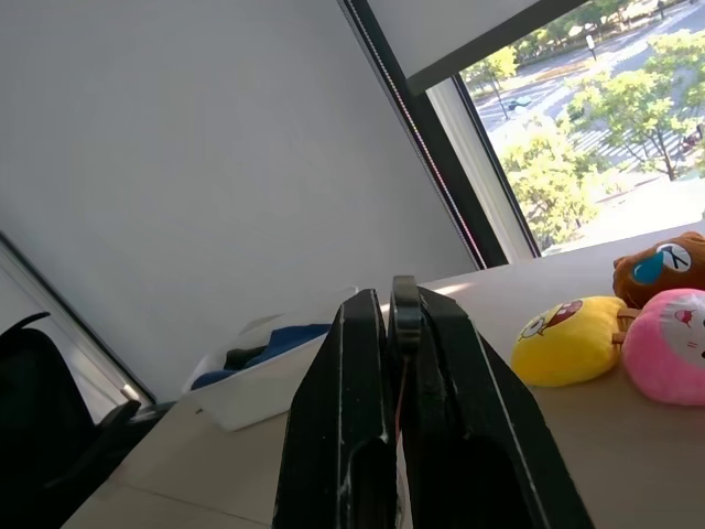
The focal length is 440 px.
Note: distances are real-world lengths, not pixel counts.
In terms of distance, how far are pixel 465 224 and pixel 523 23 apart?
31.3cm

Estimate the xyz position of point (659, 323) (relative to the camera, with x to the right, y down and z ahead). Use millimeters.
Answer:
(181, 33, 252)

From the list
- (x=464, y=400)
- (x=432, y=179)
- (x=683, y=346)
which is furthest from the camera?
(x=432, y=179)

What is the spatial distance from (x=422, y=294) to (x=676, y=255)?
288mm

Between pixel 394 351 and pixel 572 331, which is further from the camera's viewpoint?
pixel 572 331

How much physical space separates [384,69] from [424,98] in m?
0.083

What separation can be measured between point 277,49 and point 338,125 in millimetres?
189

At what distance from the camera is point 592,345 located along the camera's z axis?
11.27 inches

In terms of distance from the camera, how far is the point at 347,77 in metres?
0.784

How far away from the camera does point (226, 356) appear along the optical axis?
642mm

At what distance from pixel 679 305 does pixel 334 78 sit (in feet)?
2.261

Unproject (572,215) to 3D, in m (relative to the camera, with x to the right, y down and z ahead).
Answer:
(0.514, -0.117, 1.001)

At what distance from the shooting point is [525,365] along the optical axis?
0.324 meters

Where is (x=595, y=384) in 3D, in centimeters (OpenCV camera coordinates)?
(18.3, 8.8, 32.2)

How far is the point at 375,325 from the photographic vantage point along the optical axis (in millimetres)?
79

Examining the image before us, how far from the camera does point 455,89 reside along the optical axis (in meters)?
0.776

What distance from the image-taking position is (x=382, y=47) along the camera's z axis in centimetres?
71.3

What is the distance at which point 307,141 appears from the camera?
83.6cm

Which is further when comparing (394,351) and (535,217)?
(535,217)

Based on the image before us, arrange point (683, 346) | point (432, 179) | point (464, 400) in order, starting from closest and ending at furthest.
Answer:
point (464, 400) < point (683, 346) < point (432, 179)

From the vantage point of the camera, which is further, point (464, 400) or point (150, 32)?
point (150, 32)

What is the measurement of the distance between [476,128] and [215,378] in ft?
2.023

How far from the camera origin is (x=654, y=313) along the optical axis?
0.852 feet
